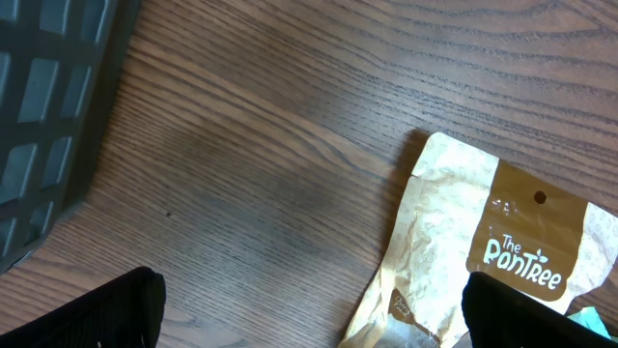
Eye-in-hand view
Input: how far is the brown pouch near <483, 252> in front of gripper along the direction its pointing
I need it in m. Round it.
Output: 0.07 meters.
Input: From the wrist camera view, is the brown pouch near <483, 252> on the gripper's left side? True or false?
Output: False.
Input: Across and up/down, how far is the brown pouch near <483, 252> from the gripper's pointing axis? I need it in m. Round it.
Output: 0.10 meters right and 0.04 meters down.
